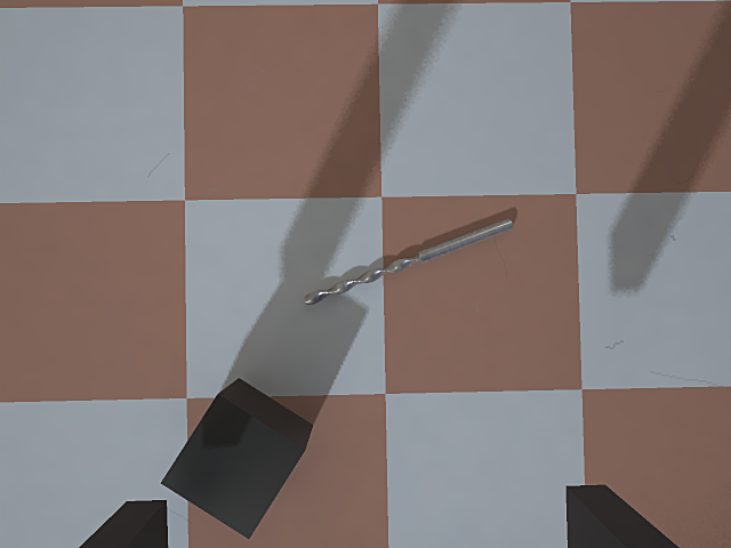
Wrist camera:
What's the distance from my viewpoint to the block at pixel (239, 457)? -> Maybe 0.126 metres.
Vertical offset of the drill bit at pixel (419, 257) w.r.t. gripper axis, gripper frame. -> Should be 0.054 metres up.
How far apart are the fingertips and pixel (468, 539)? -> 0.051 metres, roughly.
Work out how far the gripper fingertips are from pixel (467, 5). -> roughly 0.133 metres
